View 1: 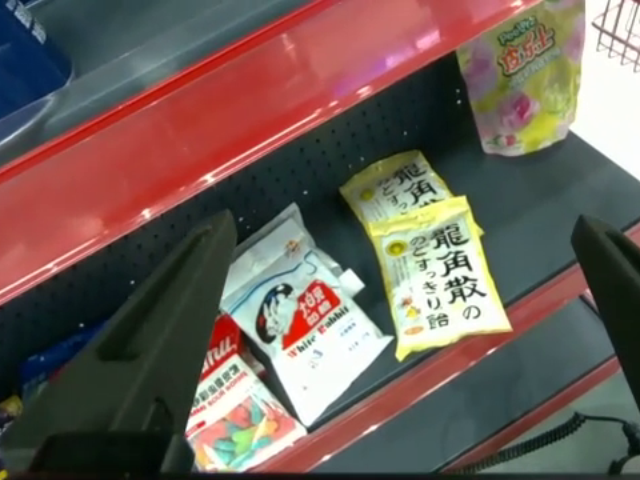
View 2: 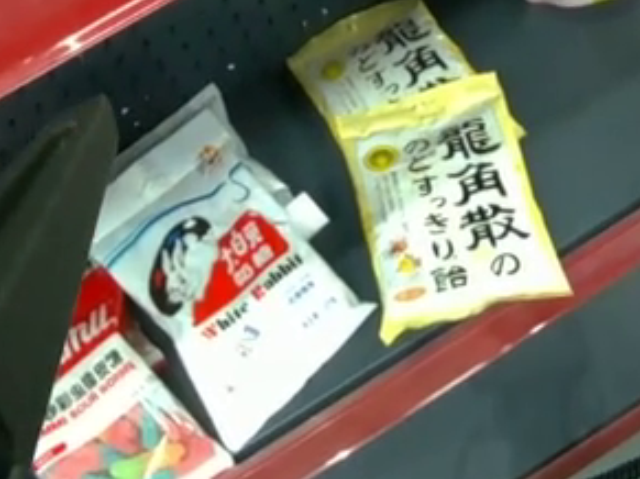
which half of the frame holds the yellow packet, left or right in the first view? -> right
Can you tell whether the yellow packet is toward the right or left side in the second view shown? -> right
